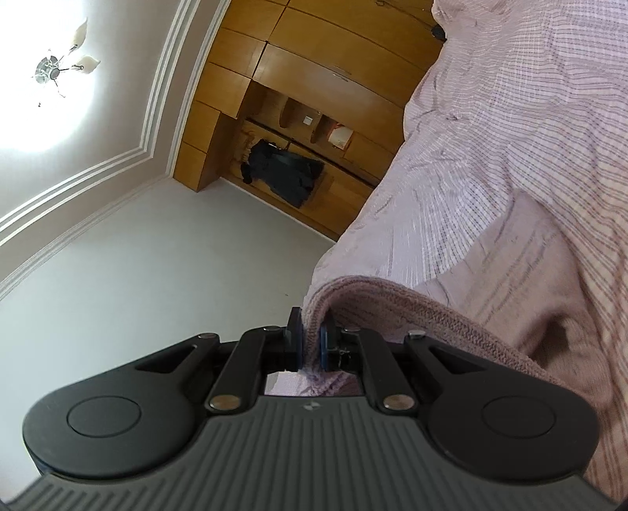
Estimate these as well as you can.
**Estimate, in the real 3D scene, the distance from the surface at 343,54 to the surface at 274,111.
A. 1.4 metres
B. 2.7 metres
C. 5.2 metres**
A

**quick q: the surface at 168,247 farther from cam than the surface at 343,54?
A. No
B. Yes**
B

**Please compare the surface at 182,41 and the surface at 274,111 and say which is nearer to the camera.
A. the surface at 274,111
B. the surface at 182,41**
B

**Is the surface at 80,159 more remote from the camera than the surface at 209,35?
A. No
B. Yes**
A

**How far is the surface at 205,280 from where the picture was taken?
A. 1.5 metres
B. 2.8 metres**
B

